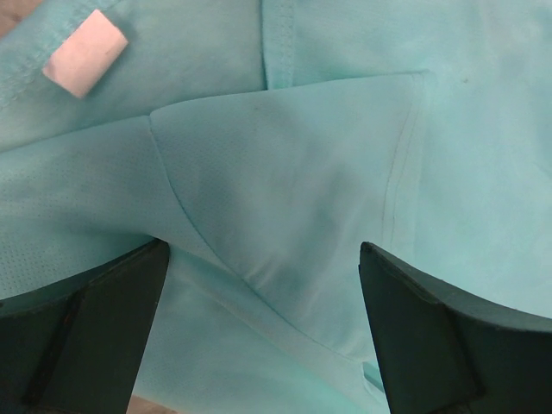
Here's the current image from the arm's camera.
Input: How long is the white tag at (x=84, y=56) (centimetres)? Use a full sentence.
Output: Judging from the image, the white tag at (x=84, y=56) is about 2.8 centimetres long.
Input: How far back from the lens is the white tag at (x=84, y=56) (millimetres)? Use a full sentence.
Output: From the lens, the white tag at (x=84, y=56) is about 116 millimetres away.
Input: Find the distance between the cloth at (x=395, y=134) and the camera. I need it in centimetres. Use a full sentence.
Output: From the lens, the cloth at (x=395, y=134) is about 17.9 centimetres away.
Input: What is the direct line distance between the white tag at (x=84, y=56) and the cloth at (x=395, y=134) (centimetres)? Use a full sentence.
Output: A string stretched from the white tag at (x=84, y=56) to the cloth at (x=395, y=134) would measure 14.6 centimetres.
